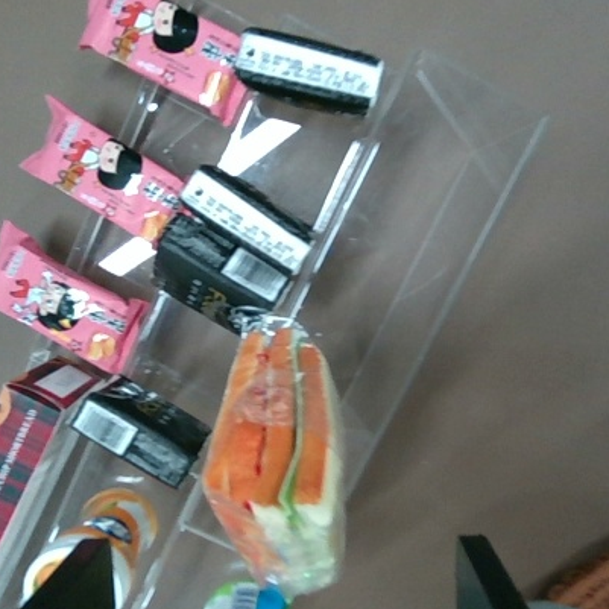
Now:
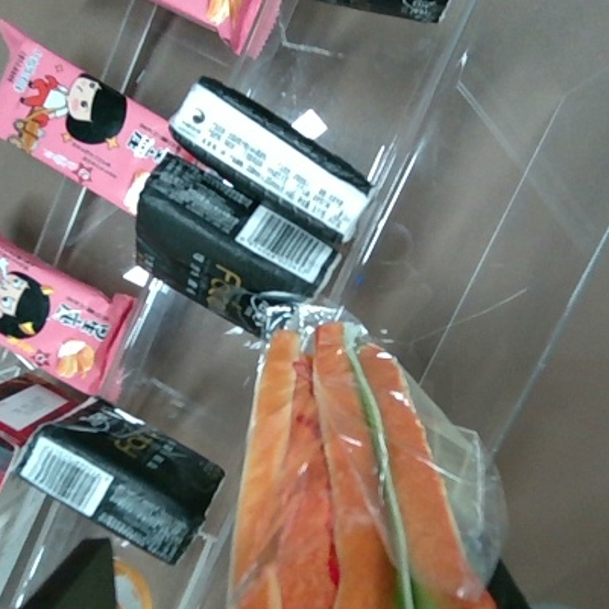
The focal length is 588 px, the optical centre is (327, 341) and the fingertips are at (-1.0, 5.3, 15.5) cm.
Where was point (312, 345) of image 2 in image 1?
[271, 343]
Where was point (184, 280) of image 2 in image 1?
[185, 295]
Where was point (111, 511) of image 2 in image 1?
[135, 451]
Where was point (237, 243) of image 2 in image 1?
[223, 274]
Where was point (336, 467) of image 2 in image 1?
[271, 420]
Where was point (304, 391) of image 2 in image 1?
[261, 373]
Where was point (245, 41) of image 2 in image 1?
[229, 117]
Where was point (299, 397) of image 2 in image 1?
[257, 377]
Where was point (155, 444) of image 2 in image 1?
[163, 408]
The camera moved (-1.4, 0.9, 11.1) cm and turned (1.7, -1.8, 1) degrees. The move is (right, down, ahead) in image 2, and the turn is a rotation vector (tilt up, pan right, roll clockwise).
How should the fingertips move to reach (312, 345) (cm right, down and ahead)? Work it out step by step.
Match in image 1: (271, 343)
Lens distortion: small, but the shift is too small to rely on once the turn is undone
Estimated depth ≈ 19.1 cm
Right of the camera = (x - centre x) · depth / focal length = (312 - 327) · 19.1 / 588 = -0.5 cm
Down from the camera = (y - centre y) · depth / focal length = (345 - 341) · 19.1 / 588 = 0.1 cm
From the fingertips = (right, down, depth) - fingertips = (-0.5, 0.1, 19.1) - (-1.0, 5.3, 15.5) = (0.5, -5.2, 3.6) cm
Between the fingers? no
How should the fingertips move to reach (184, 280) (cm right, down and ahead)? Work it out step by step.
Match in image 1: (185, 295)
Lens distortion: small
Corrected for the turn = (185, 295) rotated by (-1.7, 1.8, -1) degrees = (204, 315)
Shift in y = 315 - 280 = 35 px
Pixels from centre = 315 - 341 = -26 px
Depth = (focal length · move down - pixels from centre · move ahead) / shift = (588 · 0.9 - (-26) · 11.1) / 35 = (529.2 - (-288.6)) / 35 = 817.8 / 35 = 23.4 cm
Right of the camera = (x - centre x) · depth / focal length = (184 - 327) · 23.4 / 588 = -5.7 cm
Down from the camera = (y - centre y) · depth / focal length = (280 - 341) · 23.4 / 588 = -2.4 cm
From the fingertips = (right, down, depth) - fingertips = (-5.7, -2.4, 23.4) - (-1.0, 5.3, 15.5) = (-4.7, -7.7, 7.9) cm
Between the fingers? no
